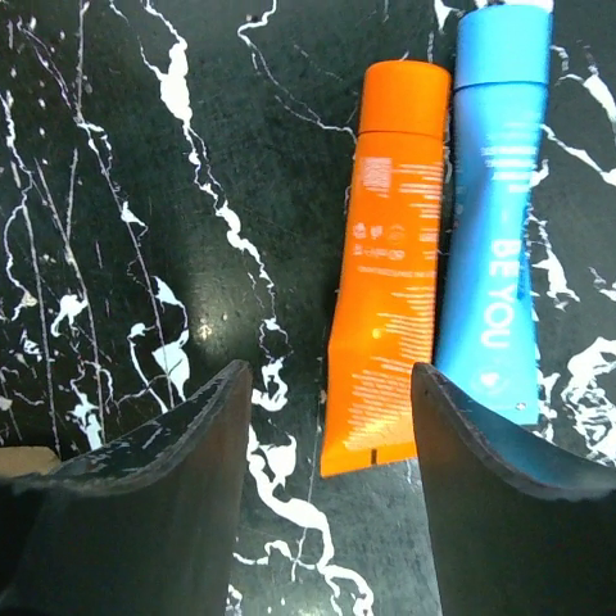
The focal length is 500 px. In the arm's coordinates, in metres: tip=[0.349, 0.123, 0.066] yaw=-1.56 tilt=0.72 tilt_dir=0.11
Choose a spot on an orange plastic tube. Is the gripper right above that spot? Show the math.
Orange plastic tube: at (384, 313)
Going straight down, the gripper lands at: (344, 349)
Offset right in the picture ≈ 0.014 m
Offset up in the picture ≈ 0.014 m
Picture right, in the arm's axes = (cos(yaw), sin(yaw)) = (cos(-1.56), sin(-1.56)) = (0.011, -1.000)
Picture up, in the arm's axes = (-sin(yaw), cos(yaw)) = (1.000, 0.011)
Move = offset right × picture right + offset up × picture up = 0.014 × (0.011, -1.000) + 0.014 × (1.000, 0.011) = (0.014, -0.014) m
New position = tip + move = (0.349, 0.123) + (0.014, -0.014) = (0.363, 0.109) m
Distance to move = √(0.014² + (-0.014)²) = 0.01980 m
Lined up (within 0.02 m)? 0.01980 < 0.02, so yes
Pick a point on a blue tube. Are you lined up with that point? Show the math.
Blue tube: at (487, 339)
Going straight down, the gripper lands at: (344, 349)
Offset right in the picture ≈ 0.051 m
Offset up in the picture ≈ 0.004 m
Picture right, in the arm's axes = (cos(yaw), sin(yaw)) = (cos(-1.56), sin(-1.56)) = (0.011, -1.000)
Picture up, in the arm's axes = (-sin(yaw), cos(yaw)) = (1.000, 0.011)
Move = offset right × picture right + offset up × picture up = 0.051 × (0.011, -1.000) + 0.004 × (1.000, 0.011) = (0.005, -0.051) m
New position = tip + move = (0.349, 0.123) + (0.005, -0.051) = (0.354, 0.072) m
Distance to move = √(0.005² + (-0.051)²) = 0.051 m
Lined up (within 0.02 m)? 0.051 ≥ 0.02, so no
